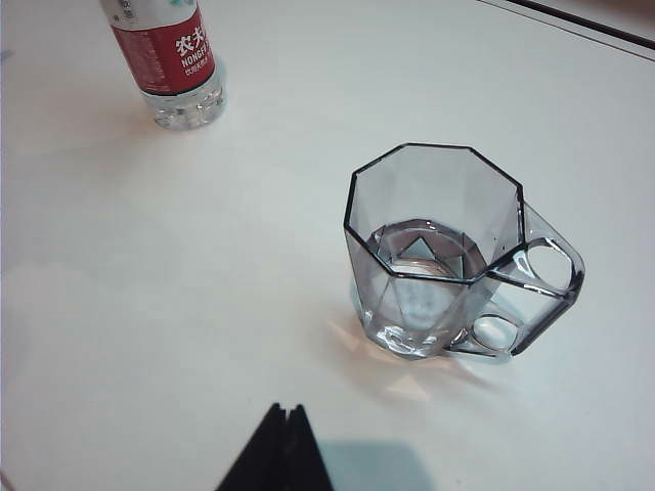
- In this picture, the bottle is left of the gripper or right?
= left
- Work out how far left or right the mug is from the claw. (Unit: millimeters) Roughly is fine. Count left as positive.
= -69
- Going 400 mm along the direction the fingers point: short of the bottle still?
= Nope
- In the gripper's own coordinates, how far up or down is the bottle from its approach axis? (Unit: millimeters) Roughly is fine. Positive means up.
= 21
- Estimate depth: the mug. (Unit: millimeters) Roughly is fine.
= 290
